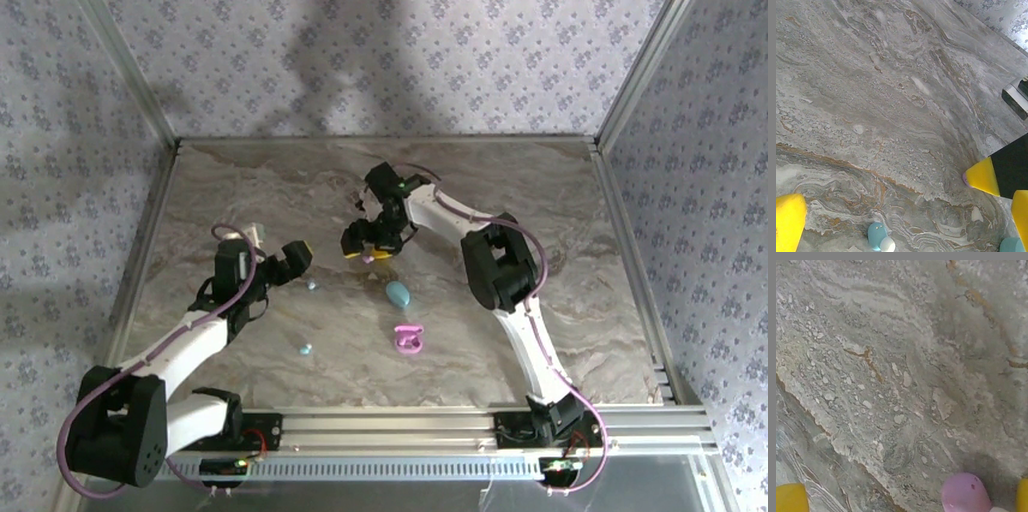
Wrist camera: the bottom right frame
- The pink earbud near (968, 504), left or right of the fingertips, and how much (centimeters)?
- right 1.8 centimeters
